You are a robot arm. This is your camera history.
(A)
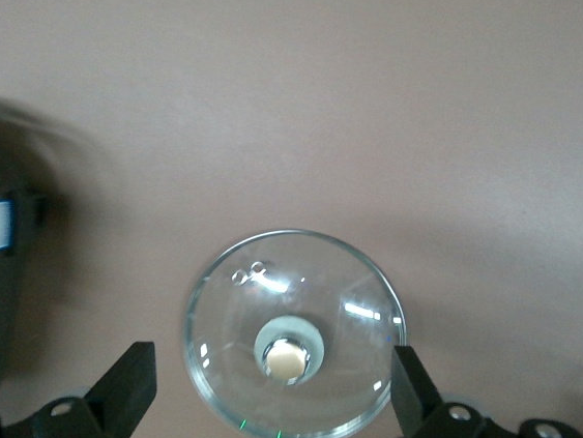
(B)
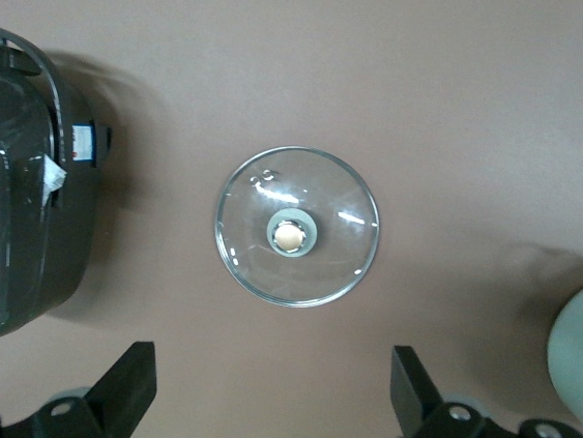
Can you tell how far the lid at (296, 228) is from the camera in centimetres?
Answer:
about 53.7 cm
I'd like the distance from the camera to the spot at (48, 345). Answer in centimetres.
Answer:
about 68.5 cm
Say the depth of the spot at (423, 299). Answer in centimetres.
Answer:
about 58.9 cm
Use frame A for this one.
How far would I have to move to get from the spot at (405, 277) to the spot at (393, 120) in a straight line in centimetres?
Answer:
about 16.5 cm
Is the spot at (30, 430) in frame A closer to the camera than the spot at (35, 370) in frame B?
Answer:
yep
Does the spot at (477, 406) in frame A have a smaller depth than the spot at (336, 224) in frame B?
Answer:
yep
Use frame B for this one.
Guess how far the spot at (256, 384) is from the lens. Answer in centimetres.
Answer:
about 64.8 cm
